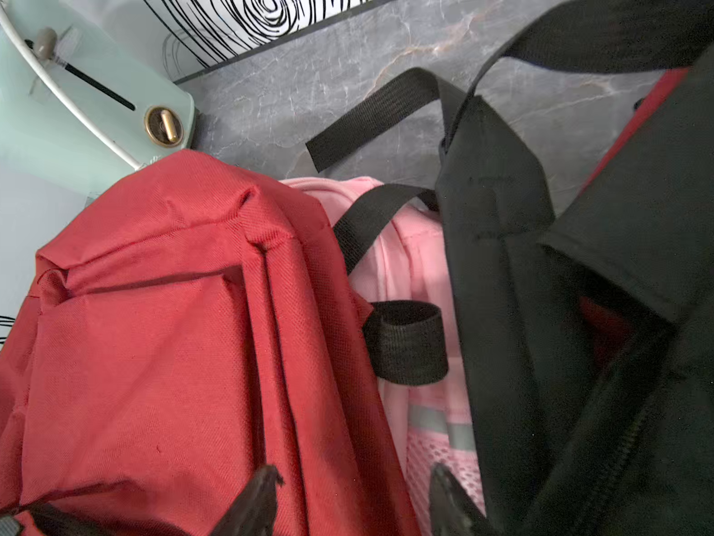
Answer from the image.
### What's the distance from my viewpoint to the black backpack @ x=680, y=282? Reply in plain English.
From the viewpoint of this photo, the black backpack @ x=680, y=282 is 79 millimetres away.

### Tell me the end-effector-frame translation to the pink backpack @ x=421, y=263. Reply in plain English.
The gripper-frame move from the fingertips to the pink backpack @ x=421, y=263 is 33 millimetres right, 23 millimetres up and 79 millimetres forward.

### gripper has to go left to reach the black backpack @ x=680, y=282?
no

